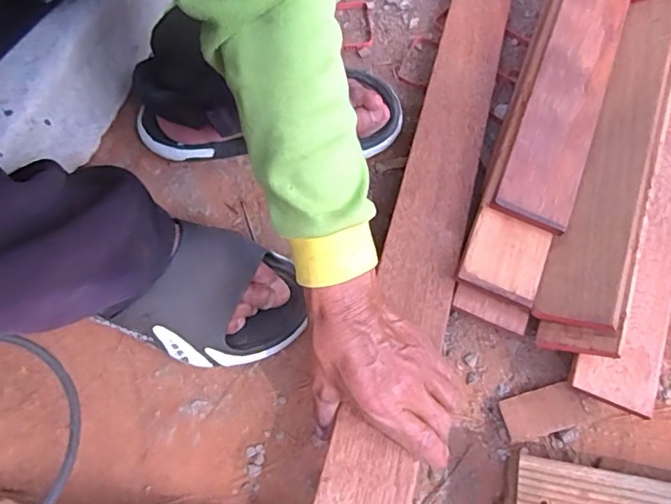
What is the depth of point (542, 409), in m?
0.413
